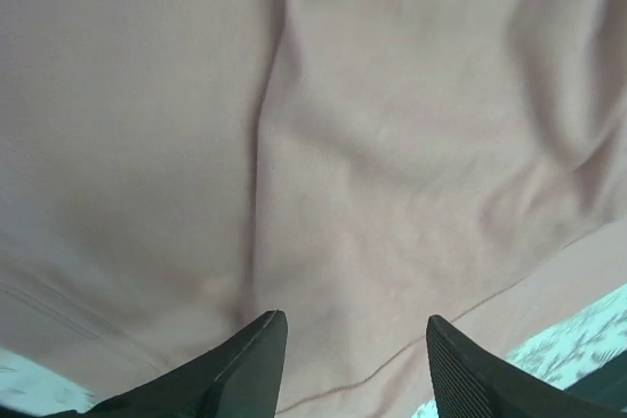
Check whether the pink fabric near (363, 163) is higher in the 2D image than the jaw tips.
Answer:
yes
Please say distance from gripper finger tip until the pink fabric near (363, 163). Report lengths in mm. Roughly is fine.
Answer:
60 mm
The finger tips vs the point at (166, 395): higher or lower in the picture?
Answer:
higher
